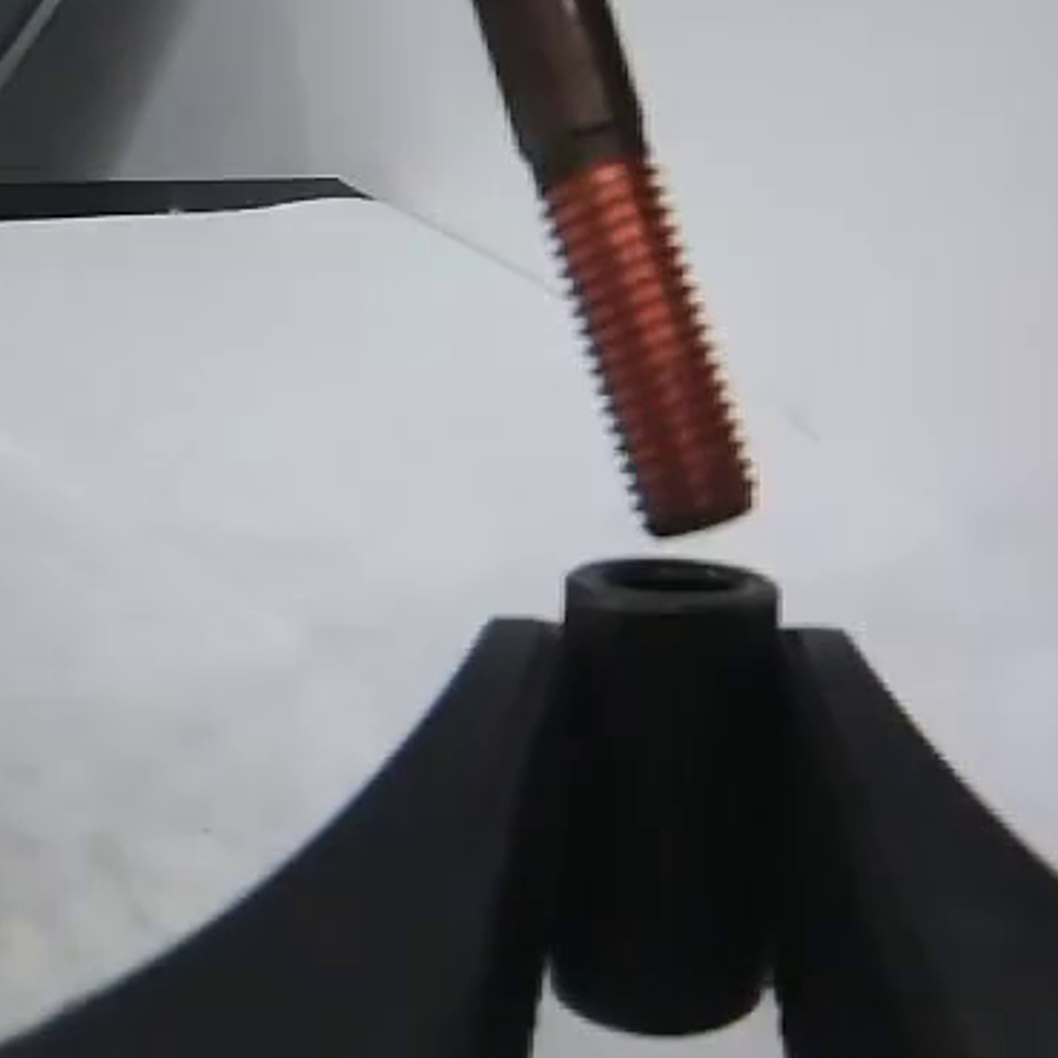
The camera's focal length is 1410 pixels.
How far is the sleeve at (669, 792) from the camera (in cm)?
11.0
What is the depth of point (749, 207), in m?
0.723
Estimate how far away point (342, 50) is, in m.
0.841
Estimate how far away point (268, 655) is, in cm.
39.6
